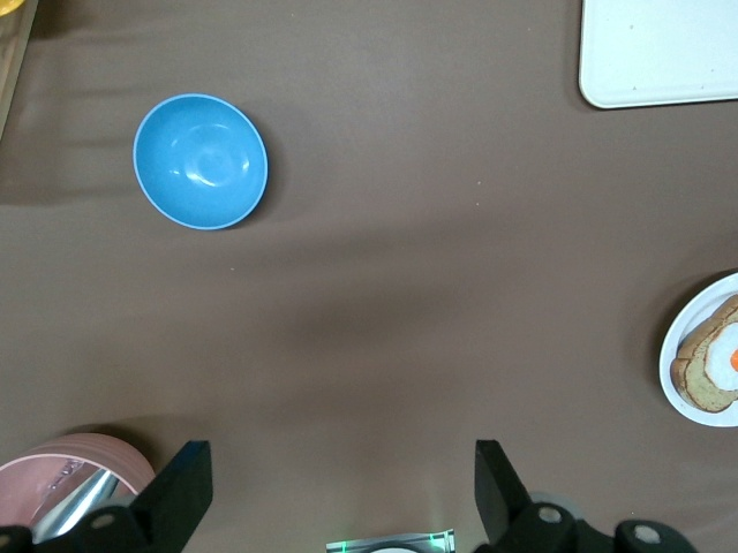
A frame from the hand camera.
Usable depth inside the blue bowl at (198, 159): 0.039 m
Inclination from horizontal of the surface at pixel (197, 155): 11 deg
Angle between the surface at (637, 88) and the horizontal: 2 deg
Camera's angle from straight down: 16 deg
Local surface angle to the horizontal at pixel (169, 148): 40 deg
